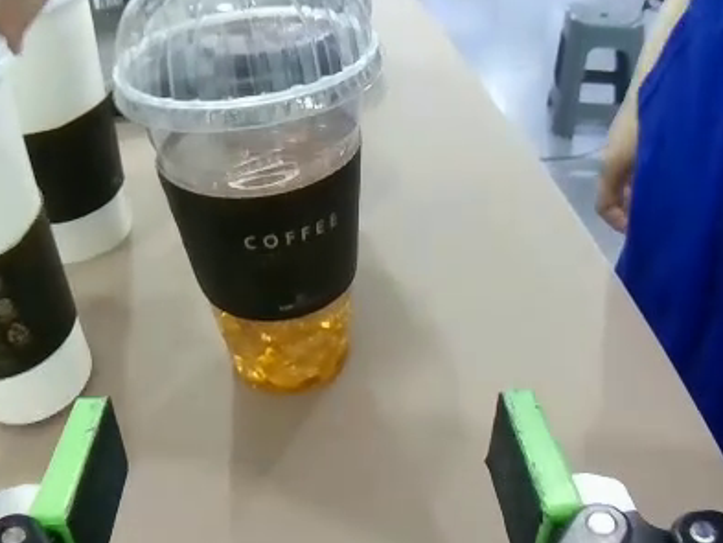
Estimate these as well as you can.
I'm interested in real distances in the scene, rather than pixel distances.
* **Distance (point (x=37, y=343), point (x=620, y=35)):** 86.5 inches
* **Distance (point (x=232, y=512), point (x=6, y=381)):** 4.5 inches
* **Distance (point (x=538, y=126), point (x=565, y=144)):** 6.1 inches
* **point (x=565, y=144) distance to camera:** 87.0 inches
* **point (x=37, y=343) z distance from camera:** 10.1 inches
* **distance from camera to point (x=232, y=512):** 9.6 inches
